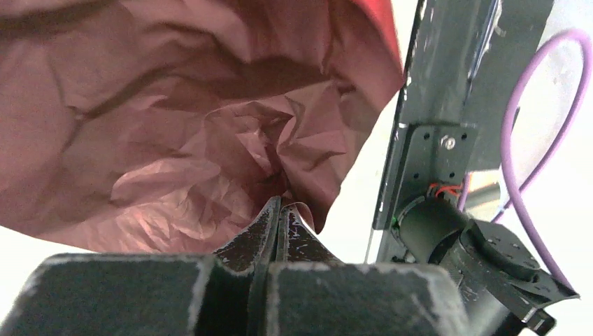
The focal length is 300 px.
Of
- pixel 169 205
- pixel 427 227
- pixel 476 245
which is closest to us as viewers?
pixel 476 245

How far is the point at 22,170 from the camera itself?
0.217 meters

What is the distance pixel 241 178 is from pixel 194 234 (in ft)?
0.200

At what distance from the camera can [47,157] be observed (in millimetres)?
220

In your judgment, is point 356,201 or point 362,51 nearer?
point 362,51

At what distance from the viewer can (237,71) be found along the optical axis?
0.225m

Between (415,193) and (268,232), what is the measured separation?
23.6 centimetres

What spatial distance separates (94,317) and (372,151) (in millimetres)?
268

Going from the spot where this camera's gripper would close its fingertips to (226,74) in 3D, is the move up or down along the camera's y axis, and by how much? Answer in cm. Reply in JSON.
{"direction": "up", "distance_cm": 8.9}

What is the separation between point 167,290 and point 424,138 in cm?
27.9

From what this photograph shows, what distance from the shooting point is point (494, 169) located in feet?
1.024

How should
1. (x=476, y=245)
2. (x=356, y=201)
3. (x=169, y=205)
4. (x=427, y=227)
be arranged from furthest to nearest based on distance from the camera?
1. (x=356, y=201)
2. (x=427, y=227)
3. (x=169, y=205)
4. (x=476, y=245)

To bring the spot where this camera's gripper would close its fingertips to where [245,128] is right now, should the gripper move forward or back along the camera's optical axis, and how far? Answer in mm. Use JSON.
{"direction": "forward", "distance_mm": 84}

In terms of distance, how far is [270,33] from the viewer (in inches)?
8.65

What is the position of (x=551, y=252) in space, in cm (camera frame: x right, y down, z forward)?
(34.2, 11.0, 39.9)

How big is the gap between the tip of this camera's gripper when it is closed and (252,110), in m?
0.105

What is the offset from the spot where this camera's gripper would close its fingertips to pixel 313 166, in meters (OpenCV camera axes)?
(0.020, -0.020, 0.078)

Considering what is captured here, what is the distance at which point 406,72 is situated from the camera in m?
0.252

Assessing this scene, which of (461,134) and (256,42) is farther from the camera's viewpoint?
(461,134)

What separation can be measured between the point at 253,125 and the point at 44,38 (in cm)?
14.7

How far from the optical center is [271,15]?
0.215 metres

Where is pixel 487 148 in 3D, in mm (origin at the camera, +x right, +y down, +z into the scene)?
(191, -22, 299)

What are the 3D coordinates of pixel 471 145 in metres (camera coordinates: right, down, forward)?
(0.169, -0.024, 0.288)

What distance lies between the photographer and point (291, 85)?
227mm

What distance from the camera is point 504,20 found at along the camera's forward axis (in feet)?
0.808

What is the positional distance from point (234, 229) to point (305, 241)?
161 millimetres
